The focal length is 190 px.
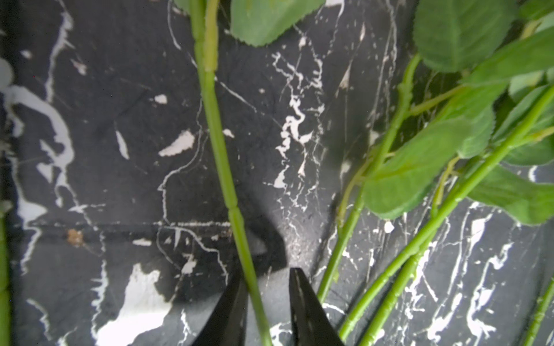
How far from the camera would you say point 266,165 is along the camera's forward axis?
0.091 m

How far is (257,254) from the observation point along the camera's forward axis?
9.8 centimetres

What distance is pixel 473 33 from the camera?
85 mm

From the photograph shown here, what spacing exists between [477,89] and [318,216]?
0.285 ft

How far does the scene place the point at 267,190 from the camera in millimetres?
94

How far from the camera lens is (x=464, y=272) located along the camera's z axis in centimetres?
14.3

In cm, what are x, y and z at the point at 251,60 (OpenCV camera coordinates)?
(-0.8, -4.3, 8.2)

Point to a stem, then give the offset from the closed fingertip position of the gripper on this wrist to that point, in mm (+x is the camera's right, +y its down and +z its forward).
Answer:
(218,144), offset (-22, -60, -12)

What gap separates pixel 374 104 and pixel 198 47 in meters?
0.086

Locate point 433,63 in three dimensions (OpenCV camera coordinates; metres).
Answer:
(0.077, -0.047, 0.091)

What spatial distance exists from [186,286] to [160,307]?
0.015 metres

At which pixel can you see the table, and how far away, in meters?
[105,180], 0.076 meters

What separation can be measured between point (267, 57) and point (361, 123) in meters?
0.056

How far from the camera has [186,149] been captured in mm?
82

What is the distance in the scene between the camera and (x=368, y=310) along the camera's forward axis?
12.5cm

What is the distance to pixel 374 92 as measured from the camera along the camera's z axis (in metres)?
0.099

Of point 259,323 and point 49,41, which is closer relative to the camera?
point 49,41

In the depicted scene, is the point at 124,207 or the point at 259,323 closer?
the point at 124,207
